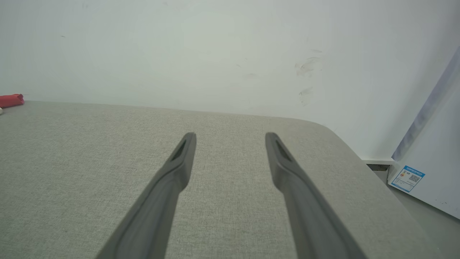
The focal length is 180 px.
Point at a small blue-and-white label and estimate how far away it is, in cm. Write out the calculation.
Position in the image: (407, 179)
Edge pixels: (398, 188), (415, 169)
Apparent size = √((415 - 398)² + (188 - 169)²) = 25 px
Real size ≈ 9.8 cm
Distance = focal length × real size / apparent size = 180 × 9.8 / 25 = 70.6 cm
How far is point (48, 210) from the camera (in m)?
0.197
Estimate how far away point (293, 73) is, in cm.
62.0
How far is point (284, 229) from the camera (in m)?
0.208
